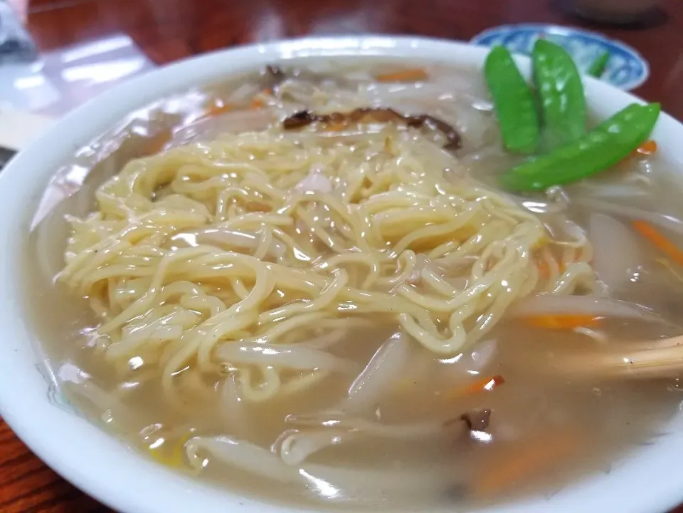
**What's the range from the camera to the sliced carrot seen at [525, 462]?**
About 0.18 m.

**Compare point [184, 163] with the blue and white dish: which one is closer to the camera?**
Point [184, 163].

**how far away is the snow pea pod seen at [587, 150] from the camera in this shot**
About 0.24 m.

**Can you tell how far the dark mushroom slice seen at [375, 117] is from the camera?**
About 0.27 m.

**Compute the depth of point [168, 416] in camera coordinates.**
About 0.19 m.

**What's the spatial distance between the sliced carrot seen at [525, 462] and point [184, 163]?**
About 0.13 m.

